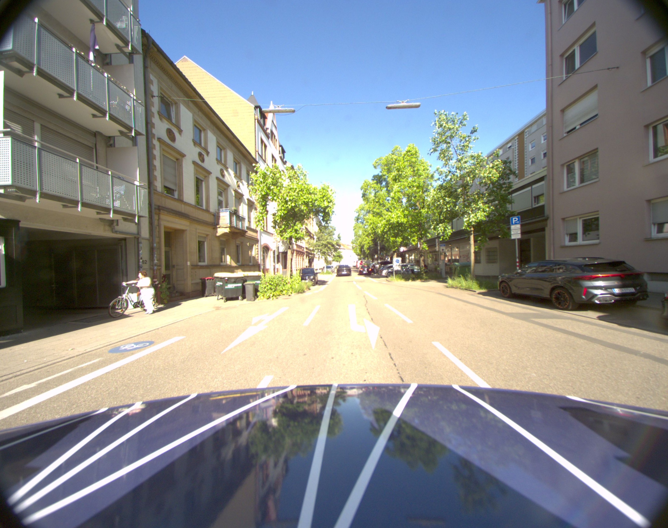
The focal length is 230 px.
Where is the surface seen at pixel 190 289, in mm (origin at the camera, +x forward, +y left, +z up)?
(12063, 7434, -1179)

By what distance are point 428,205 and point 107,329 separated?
18529mm

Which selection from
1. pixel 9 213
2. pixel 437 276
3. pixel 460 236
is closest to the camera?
pixel 9 213

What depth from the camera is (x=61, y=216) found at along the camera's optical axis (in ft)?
21.8

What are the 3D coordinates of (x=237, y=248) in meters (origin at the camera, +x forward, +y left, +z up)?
(18.29, 7.62, 1.43)

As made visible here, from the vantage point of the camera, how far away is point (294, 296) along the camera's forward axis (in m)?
13.3

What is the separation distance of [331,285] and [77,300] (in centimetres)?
1458

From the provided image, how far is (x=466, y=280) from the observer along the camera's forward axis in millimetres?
14517

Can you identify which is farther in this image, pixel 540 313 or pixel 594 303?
pixel 540 313

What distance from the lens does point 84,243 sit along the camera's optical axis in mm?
9207

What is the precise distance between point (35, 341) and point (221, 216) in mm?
9968

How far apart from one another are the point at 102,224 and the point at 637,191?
1914 centimetres

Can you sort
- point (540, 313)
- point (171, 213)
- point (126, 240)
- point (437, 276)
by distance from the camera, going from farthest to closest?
point (437, 276)
point (171, 213)
point (126, 240)
point (540, 313)

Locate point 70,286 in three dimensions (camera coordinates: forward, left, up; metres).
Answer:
(9.18, 10.37, -0.76)

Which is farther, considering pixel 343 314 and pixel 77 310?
pixel 77 310

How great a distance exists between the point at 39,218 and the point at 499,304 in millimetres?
15012

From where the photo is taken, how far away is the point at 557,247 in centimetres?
1227

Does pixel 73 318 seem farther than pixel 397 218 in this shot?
No

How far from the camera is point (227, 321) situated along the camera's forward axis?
7710 millimetres

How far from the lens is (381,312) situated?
796 cm

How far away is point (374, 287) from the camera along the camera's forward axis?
1644 centimetres

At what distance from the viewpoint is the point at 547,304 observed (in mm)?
8697

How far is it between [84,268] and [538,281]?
16817mm
